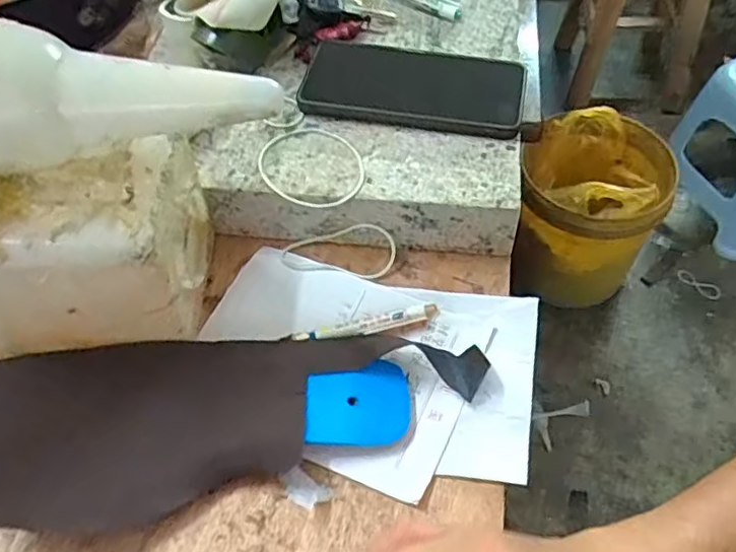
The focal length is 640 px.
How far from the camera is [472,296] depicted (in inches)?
16.86

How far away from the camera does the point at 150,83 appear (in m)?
0.308

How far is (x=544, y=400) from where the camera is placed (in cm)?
112.3

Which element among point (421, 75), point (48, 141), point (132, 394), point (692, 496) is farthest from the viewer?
point (421, 75)

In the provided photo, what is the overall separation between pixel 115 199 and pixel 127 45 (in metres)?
0.335

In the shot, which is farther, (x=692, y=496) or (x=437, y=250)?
(x=437, y=250)

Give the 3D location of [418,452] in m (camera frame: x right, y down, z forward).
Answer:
(0.030, 0.103, 0.370)

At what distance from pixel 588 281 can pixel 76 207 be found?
3.336ft

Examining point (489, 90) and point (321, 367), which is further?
point (489, 90)

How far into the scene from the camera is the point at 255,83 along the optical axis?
31.8 cm

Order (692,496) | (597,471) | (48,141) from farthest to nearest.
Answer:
(597,471), (692,496), (48,141)

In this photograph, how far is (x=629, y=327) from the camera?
1.216 metres

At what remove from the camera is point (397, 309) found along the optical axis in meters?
0.423

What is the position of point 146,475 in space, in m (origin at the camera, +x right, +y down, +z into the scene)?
(-0.125, 0.113, 0.367)

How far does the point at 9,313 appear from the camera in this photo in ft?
1.227

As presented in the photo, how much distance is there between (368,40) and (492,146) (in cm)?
15.4

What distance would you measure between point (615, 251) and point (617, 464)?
1.194 feet

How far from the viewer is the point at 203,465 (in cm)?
36.8

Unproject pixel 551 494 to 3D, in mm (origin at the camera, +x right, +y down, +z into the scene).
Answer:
(306, 364, 1043)

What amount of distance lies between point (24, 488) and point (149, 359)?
92 millimetres

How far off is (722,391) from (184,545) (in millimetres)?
1082

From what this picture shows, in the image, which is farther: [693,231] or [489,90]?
[693,231]

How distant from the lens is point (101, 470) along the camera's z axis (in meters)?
0.366
